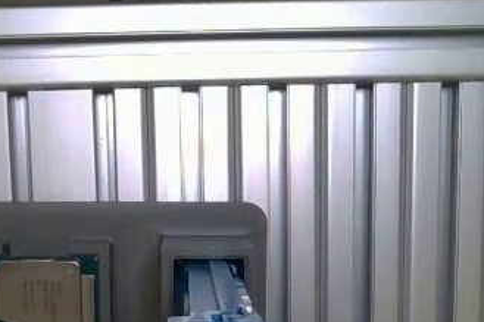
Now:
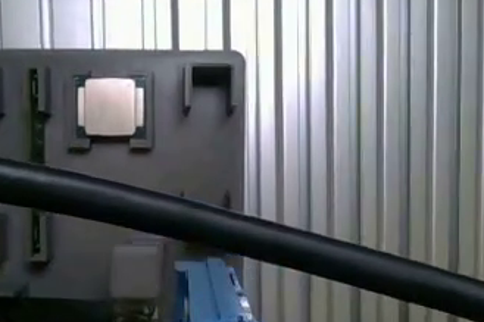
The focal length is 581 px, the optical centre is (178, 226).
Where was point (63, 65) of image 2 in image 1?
out of view
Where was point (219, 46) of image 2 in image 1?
[223, 192]
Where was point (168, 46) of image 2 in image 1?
[138, 193]
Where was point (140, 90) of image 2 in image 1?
[89, 279]
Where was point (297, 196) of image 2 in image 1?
out of view
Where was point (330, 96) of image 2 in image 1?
[401, 269]
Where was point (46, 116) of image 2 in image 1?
out of view
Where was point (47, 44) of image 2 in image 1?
out of view
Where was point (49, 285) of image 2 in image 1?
out of view
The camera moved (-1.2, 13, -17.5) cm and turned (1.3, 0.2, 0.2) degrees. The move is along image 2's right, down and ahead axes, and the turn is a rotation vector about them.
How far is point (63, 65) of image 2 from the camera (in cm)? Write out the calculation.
In image 1: out of view, so can't triangulate
Depth by eye ≈ 43.7 cm
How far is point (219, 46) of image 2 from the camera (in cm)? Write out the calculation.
In image 1: (223, 192)
Lens distortion: small
With the camera's turn undone = (223, 192) rotated by (-1.3, -0.2, -0.2) degrees = (221, 205)
Shift in y = 205 - 46 = 159 px
Pixels from centre = 205 - 226 = -21 px
Depth = (focal length * move down - pixels from centre * move ahead) / shift = (581 * 13 - (-21) * (-17.5)) / 159 = (7553 - 367.5) / 159 = 7185.5 / 159 = 45.2 cm
